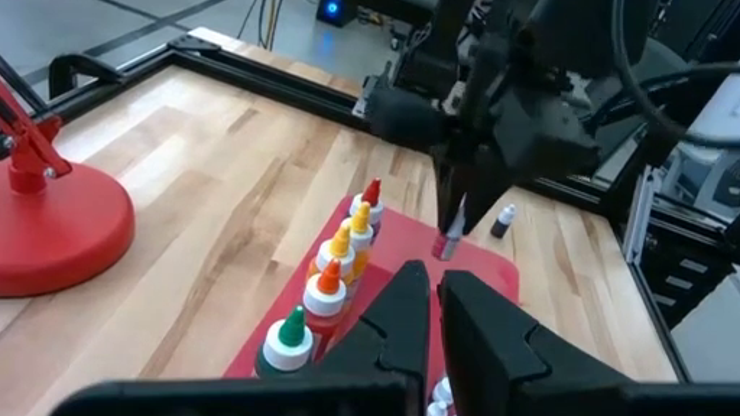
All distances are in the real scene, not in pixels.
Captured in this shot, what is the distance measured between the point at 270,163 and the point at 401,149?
0.217 m

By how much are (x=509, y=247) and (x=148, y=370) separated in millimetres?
425

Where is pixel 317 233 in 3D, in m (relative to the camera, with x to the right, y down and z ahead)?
(-0.056, 0.027, 0.508)

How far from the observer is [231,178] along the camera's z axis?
541mm

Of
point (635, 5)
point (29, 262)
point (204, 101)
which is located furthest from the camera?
point (204, 101)

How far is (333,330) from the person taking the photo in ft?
1.089

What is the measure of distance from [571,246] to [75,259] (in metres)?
0.576

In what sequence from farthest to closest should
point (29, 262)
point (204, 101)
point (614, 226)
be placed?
1. point (614, 226)
2. point (204, 101)
3. point (29, 262)

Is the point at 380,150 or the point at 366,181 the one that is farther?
the point at 380,150

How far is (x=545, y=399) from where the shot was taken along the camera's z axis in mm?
52

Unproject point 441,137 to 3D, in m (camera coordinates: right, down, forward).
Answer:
(0.050, -0.049, 0.321)

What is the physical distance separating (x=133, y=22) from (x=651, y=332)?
3.269m

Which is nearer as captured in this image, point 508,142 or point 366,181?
point 508,142

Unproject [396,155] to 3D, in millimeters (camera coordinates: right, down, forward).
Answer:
(41, -79, 699)

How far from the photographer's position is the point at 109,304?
1.224ft

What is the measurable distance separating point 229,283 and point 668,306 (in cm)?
75.6

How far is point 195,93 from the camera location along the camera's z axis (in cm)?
66.8

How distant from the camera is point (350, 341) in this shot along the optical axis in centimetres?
6.7

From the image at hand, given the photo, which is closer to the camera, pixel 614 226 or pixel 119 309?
pixel 119 309

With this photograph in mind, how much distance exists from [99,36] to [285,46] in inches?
41.21

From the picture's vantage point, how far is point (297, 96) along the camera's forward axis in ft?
2.361

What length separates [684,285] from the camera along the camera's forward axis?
2.505 feet

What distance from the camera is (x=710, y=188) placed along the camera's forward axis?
242.1 centimetres
